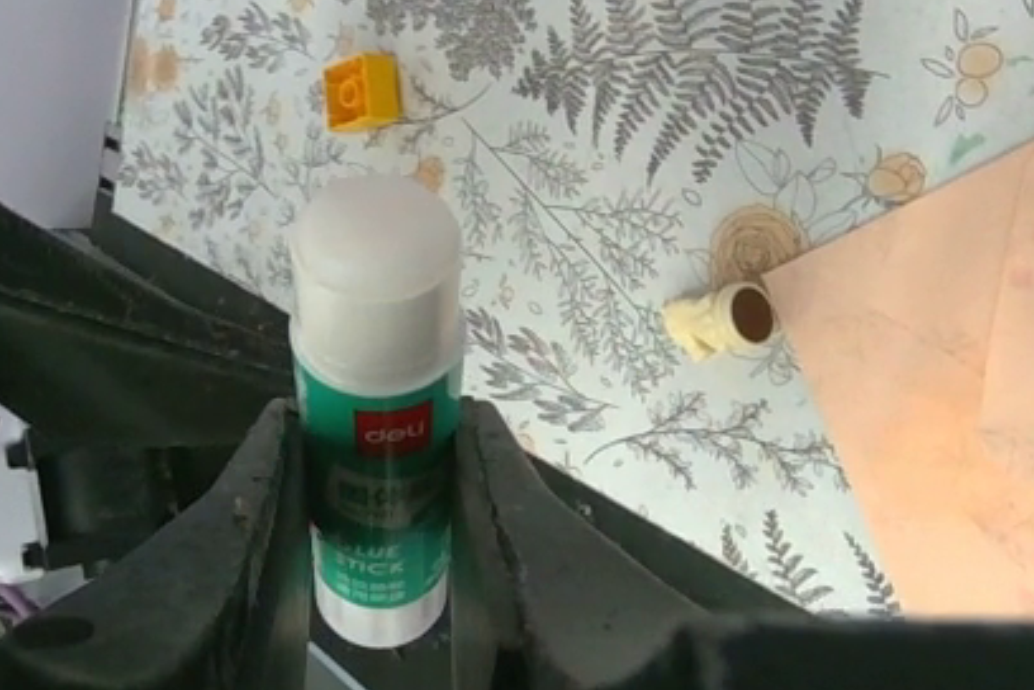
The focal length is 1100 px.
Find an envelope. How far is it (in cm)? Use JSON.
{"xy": [1030, 424], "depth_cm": 33.2}
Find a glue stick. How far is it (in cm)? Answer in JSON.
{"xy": [373, 239], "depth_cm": 11.0}
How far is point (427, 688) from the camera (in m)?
0.53
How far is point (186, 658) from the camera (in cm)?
6.8
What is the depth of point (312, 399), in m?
0.12
